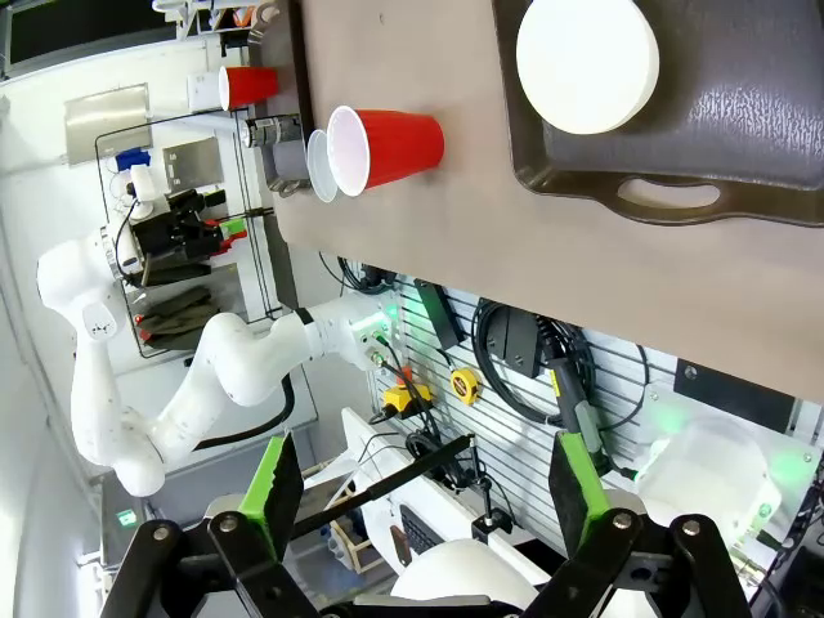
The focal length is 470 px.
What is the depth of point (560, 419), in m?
0.68
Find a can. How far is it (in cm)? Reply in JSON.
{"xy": [273, 129], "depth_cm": 86.1}
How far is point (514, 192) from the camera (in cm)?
43.7
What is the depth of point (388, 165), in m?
0.46
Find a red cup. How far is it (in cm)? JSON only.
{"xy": [379, 147], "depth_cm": 44.1}
